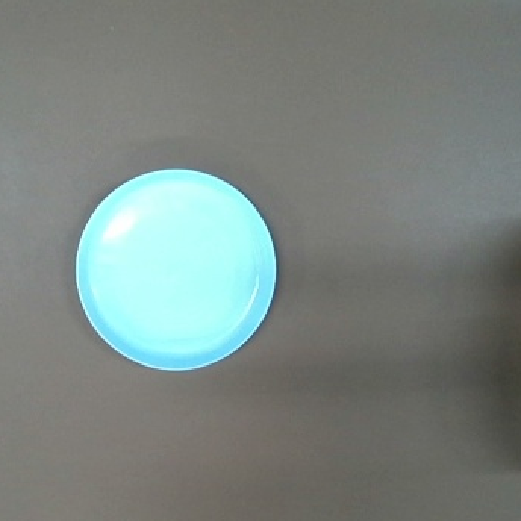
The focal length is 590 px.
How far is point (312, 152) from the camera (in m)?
0.546
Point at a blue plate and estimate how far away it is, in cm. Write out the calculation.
Pixel: (177, 262)
Edges: (175, 170), (175, 370)
Span in the image = 370 - 170 = 200 px
Actual span ~ 18.7 cm
Distance = focal length * actual span / span in the image = 590 * 18.7 / 200 = 55.2 cm
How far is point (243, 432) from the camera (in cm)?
59.2
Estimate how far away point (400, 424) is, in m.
0.591
